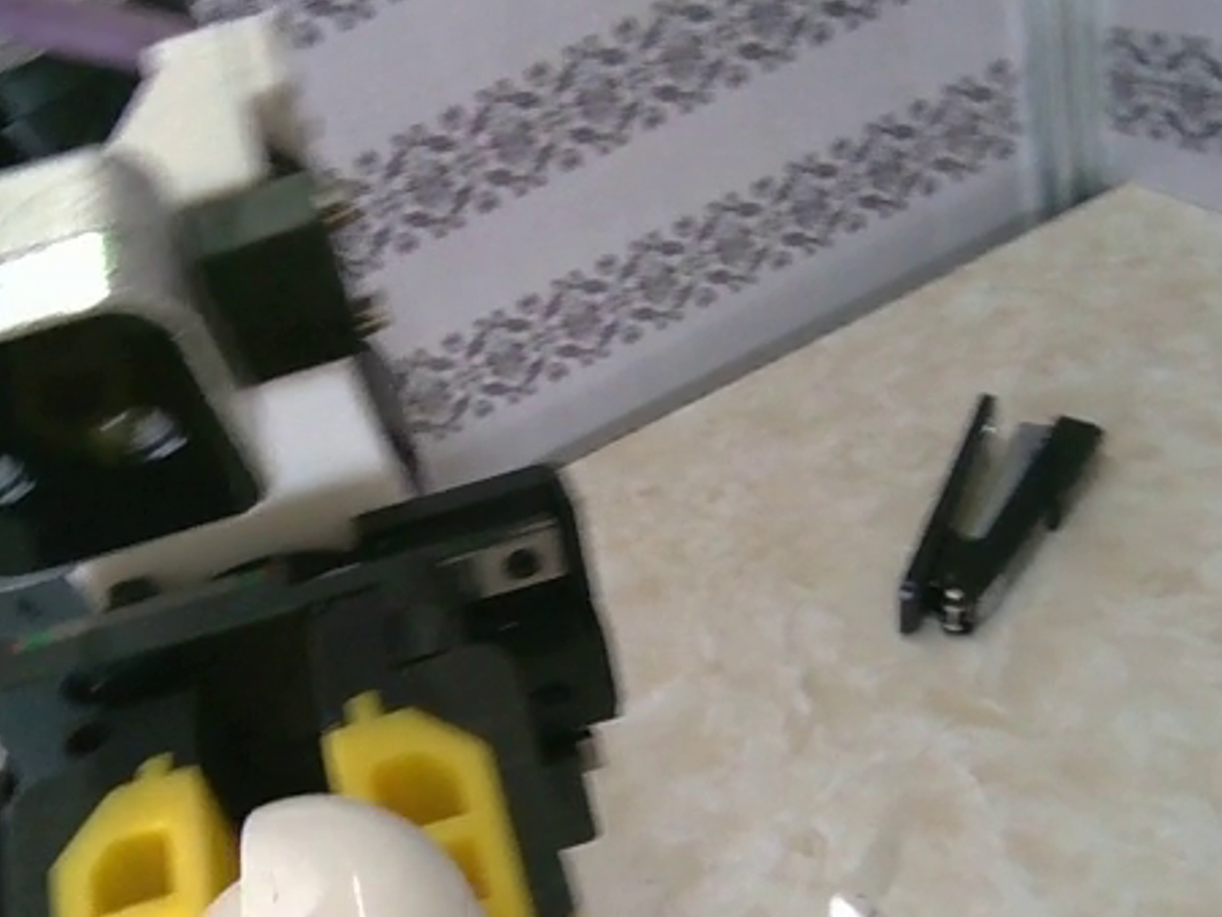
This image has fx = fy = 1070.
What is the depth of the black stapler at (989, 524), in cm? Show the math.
Physical size ≈ 5.0 cm
Edges: (937, 502), (1037, 545)
Size in pixels = √((1037 − 937)² + (545 − 502)²) = 109 px
Depth = focal length × physical size / size in pixels = 1070 × 5.0 / 109 = 49.1 cm
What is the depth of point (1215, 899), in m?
0.380
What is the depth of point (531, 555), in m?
0.163
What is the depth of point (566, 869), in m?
0.123
